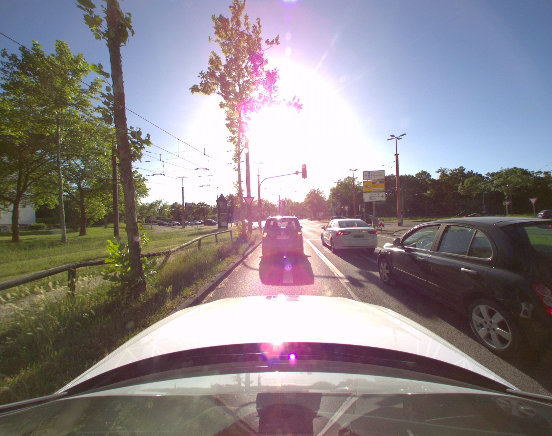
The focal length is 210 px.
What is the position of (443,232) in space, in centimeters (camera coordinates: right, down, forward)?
(256, 25, 322)

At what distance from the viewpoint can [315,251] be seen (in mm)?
9259

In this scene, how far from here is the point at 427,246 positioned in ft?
11.4

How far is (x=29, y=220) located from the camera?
39286 millimetres

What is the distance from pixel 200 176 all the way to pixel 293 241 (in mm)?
17963

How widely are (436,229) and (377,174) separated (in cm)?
2071

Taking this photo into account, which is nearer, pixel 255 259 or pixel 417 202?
pixel 255 259

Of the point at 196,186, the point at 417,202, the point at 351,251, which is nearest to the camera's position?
the point at 351,251

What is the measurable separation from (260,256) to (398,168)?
28378 mm

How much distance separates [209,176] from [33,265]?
53.7ft

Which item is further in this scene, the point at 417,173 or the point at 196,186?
the point at 417,173

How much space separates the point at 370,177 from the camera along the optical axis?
72.7 feet

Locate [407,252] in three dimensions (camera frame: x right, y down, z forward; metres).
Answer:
(2.42, 0.66, 3.92)

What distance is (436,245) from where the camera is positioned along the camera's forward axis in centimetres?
330

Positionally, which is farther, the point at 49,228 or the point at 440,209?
the point at 440,209

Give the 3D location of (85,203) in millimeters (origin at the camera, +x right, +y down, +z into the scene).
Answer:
(-26657, -1841, 28395)

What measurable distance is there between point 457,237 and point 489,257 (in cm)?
83

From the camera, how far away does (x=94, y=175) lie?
85.6ft

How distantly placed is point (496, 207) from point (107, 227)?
311 ft

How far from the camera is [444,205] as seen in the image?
200ft

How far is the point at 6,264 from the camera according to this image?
7744mm

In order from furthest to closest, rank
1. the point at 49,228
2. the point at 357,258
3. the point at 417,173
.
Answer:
1. the point at 417,173
2. the point at 49,228
3. the point at 357,258

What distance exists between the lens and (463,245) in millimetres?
3214
